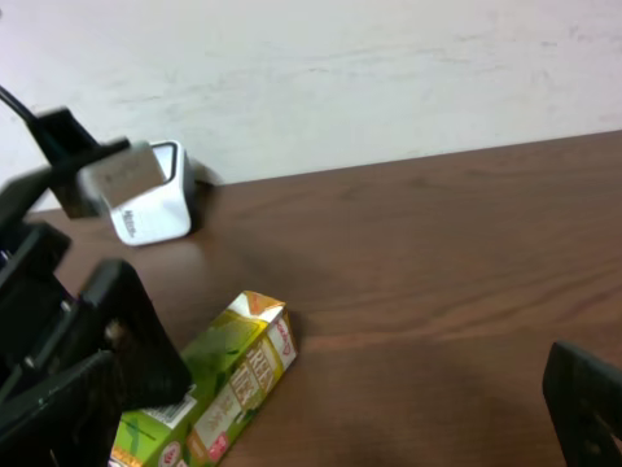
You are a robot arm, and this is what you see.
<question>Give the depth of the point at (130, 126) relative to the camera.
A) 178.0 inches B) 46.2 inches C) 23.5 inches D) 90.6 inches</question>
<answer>C</answer>
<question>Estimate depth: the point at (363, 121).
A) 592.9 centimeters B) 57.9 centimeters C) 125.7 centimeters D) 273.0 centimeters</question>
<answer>B</answer>
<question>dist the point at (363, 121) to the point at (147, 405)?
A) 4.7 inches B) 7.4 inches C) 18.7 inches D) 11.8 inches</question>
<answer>C</answer>
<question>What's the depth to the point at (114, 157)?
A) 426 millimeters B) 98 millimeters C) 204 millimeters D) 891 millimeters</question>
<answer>C</answer>
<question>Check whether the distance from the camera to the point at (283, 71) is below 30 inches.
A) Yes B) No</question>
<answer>A</answer>
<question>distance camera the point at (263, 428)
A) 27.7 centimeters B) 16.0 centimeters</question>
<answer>A</answer>
